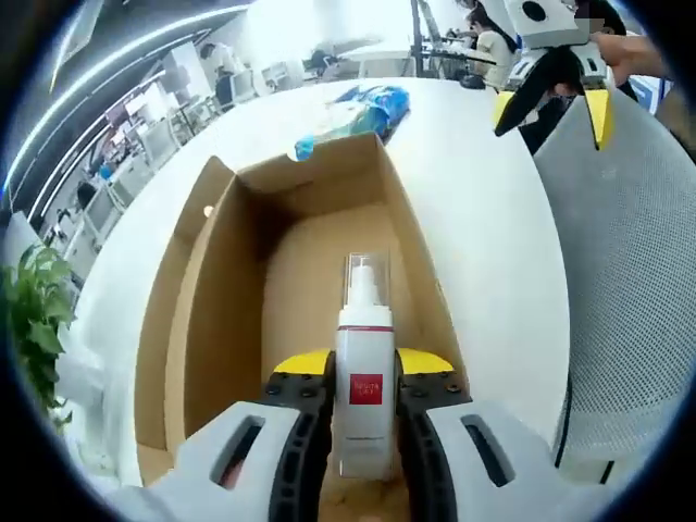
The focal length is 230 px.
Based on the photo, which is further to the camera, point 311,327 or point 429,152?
point 429,152

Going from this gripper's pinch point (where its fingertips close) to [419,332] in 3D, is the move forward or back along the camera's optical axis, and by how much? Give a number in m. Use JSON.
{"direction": "forward", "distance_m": 0.051}

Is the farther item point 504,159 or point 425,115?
point 425,115

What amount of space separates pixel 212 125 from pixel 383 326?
112.9cm

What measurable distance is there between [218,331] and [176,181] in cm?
59.5

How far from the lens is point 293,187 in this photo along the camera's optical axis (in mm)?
233

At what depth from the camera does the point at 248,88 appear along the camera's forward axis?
221.4cm

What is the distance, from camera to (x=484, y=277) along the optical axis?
0.640 feet

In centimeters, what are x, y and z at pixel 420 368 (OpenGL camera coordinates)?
(2.7, -5.0, -8.8)

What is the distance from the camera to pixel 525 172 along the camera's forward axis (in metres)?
0.269

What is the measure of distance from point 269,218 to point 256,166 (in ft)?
0.224

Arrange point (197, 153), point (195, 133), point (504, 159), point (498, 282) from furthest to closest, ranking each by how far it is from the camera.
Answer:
1. point (195, 133)
2. point (197, 153)
3. point (504, 159)
4. point (498, 282)

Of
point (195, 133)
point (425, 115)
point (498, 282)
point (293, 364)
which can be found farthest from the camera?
point (195, 133)

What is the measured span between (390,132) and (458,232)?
0.250m

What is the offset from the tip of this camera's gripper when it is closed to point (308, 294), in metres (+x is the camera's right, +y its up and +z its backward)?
(-0.045, 0.010, -0.091)

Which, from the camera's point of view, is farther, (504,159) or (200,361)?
(504,159)

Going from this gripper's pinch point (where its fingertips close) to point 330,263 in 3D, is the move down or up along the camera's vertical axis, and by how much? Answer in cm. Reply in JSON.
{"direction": "up", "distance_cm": 3.9}

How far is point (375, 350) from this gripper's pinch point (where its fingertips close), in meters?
0.030

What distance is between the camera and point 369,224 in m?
0.252

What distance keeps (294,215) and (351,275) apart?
0.558 ft

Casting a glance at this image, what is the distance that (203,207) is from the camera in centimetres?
23.9

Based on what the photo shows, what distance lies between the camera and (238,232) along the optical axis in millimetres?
208

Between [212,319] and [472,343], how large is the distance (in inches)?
8.26

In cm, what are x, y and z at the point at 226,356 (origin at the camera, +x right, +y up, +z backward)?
(-10.5, -8.3, -15.0)

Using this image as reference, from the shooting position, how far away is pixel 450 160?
0.997 ft

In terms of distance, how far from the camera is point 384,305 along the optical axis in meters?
0.112

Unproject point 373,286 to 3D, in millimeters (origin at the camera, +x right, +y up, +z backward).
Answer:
(8, -17, -115)
